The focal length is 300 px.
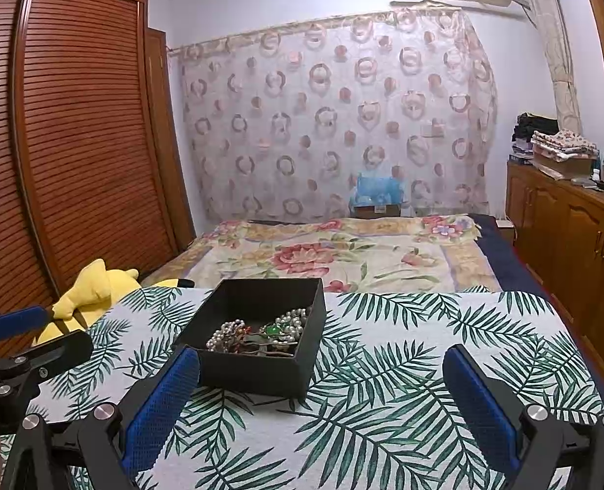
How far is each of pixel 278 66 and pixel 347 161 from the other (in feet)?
2.837

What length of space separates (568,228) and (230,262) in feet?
5.382

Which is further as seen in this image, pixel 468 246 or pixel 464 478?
pixel 468 246

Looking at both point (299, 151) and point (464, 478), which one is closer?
point (464, 478)

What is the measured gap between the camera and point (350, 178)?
2.113m

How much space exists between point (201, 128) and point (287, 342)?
89.87 inches

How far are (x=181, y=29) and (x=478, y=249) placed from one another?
8.643 ft

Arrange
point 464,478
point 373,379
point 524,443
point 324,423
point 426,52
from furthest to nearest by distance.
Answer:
point 426,52
point 373,379
point 324,423
point 464,478
point 524,443

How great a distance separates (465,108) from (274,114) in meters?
1.346

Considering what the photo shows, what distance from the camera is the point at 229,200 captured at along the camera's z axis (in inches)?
92.93

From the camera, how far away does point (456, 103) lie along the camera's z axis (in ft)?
5.555

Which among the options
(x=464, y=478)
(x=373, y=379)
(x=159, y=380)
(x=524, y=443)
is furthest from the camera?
(x=373, y=379)

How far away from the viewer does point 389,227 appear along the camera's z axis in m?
1.373

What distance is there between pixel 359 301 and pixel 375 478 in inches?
9.23

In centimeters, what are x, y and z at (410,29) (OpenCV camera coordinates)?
(70.6, -149.9, 158.7)

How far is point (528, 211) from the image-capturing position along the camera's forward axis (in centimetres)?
150.6

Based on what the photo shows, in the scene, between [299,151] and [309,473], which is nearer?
[309,473]

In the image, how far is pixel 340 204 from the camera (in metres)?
2.194

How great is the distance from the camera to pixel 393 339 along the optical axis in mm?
303

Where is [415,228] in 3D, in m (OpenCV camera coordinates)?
(0.527, -0.081, 1.336)

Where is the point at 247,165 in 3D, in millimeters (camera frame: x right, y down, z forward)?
(-415, -602, 2219)

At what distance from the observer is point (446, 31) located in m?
1.514

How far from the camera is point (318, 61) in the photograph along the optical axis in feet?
5.996
